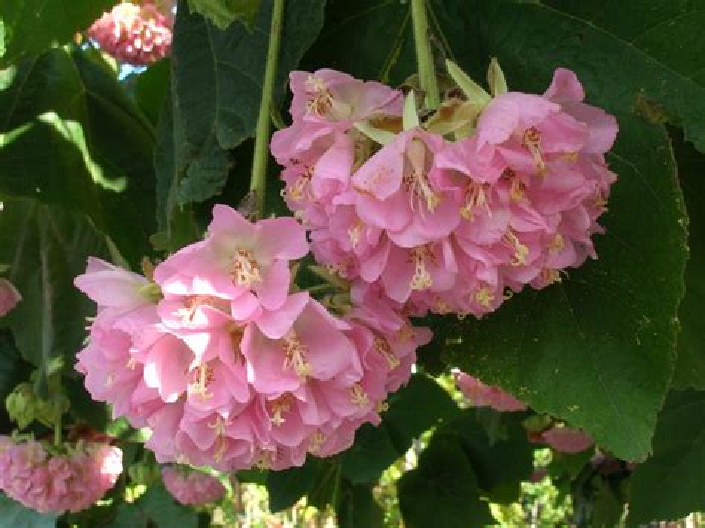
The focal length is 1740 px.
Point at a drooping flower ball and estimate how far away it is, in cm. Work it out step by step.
Pixel: (240, 351)
Edges: (91, 327), (403, 381)
Apparent size = sqrt((403 - 91)**2 + (381 - 327)**2) = 317 px
Physical size ~ 10.4 cm
Distance = focal length * physical size / apparent size = 1740 * 10.4 / 317 = 57.1 cm
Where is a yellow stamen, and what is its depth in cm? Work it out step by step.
Pixel: (534, 147)
Edges: (528, 128), (543, 174)
Apparent size = sqrt((543 - 528)**2 + (174 - 128)**2) = 48 px
Physical size ~ 1.6 cm
Distance = focal length * physical size / apparent size = 1740 * 1.6 / 48 = 58.0 cm
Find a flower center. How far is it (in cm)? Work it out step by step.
Pixel: (418, 179)
Edges: (412, 142), (421, 211)
Apparent size = sqrt((421 - 412)**2 + (211 - 142)**2) = 70 px
Physical size ~ 2.3 cm
Distance = focal length * physical size / apparent size = 1740 * 2.3 / 70 = 57.2 cm
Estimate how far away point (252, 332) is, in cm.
56.1
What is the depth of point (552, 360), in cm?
65.2
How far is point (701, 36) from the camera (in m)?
0.641
